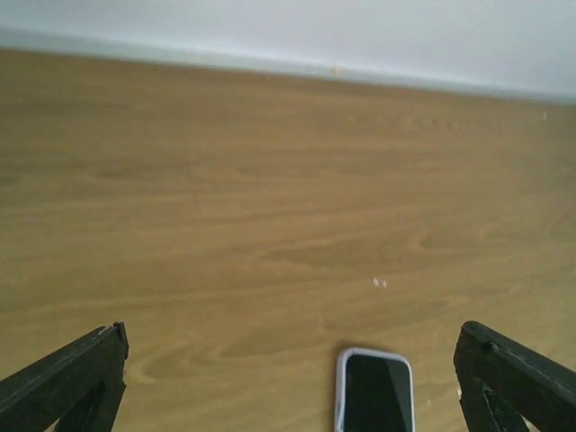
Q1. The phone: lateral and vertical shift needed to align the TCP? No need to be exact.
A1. Right by 8 centimetres, then down by 20 centimetres

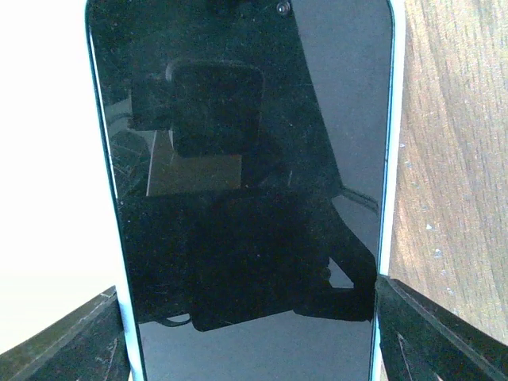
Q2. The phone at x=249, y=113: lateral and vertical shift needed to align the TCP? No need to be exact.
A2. Left by 0 centimetres, then up by 5 centimetres

